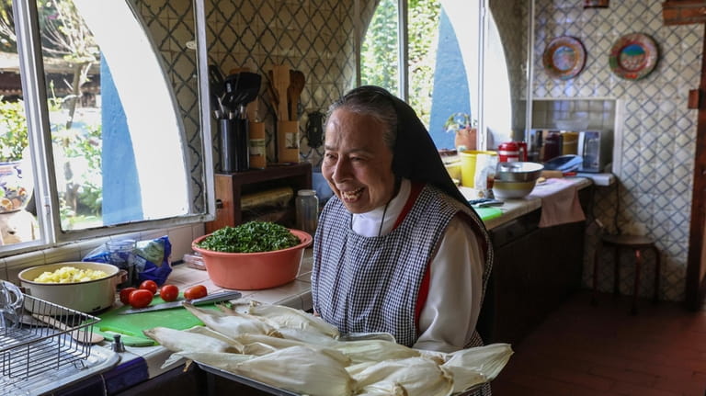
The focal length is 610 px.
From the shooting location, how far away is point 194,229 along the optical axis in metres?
2.45

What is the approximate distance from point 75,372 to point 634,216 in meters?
4.36

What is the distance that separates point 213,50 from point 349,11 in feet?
3.23

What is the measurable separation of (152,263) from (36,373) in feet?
2.44

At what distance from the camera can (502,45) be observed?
4.60m

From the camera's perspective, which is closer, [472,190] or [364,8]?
[364,8]

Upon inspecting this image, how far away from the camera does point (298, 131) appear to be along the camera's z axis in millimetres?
2803

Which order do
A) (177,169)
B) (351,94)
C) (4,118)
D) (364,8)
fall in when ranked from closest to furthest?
(351,94) → (4,118) → (177,169) → (364,8)

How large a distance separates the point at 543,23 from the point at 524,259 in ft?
7.14

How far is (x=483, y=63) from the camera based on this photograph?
4410 millimetres

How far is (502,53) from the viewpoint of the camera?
4637 mm

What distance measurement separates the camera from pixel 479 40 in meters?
4.36

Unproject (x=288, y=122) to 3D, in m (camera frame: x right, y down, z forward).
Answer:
(-0.29, -0.34, 2.75)

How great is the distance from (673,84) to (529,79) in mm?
1042

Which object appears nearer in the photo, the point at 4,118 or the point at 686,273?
the point at 4,118

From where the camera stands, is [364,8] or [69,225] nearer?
[69,225]

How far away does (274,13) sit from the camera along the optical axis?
2764 millimetres

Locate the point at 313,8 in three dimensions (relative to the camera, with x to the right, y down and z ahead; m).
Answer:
(-0.19, -0.92, 2.97)

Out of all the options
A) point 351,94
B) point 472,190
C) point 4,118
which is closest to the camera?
point 351,94

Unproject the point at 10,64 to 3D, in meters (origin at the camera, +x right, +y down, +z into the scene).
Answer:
(-1.07, -0.42, 1.90)

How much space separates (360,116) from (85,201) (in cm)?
115

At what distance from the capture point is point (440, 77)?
4402 mm

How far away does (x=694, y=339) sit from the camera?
4.00m
